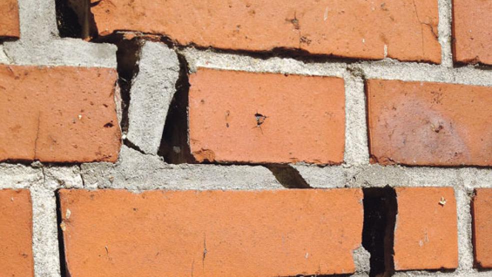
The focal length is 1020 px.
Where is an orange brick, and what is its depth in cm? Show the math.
Pixel: (212, 231)
Edges: (64, 234), (359, 231)
Apparent span = √((359 - 64)² + (234 - 231)²) = 295 px
True span ≈ 23.2 cm
Depth = focal length × true span / apparent span = 1020 × 23.2 / 295 = 80.2 cm
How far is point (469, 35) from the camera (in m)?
0.885
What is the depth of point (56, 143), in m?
0.766
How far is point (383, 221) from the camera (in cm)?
87.1
